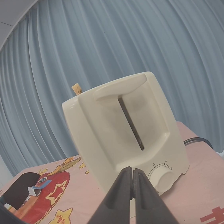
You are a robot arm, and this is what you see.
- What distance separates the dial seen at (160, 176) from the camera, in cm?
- About 8.9cm from the camera.
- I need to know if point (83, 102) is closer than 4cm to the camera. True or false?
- False
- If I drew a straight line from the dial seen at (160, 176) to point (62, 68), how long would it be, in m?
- roughly 1.025m
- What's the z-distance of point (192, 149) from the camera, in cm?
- The depth is 15.2cm.
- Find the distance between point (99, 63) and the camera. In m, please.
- It's roughly 0.756m from the lens.
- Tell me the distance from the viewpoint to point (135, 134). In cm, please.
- Roughly 10.6cm.
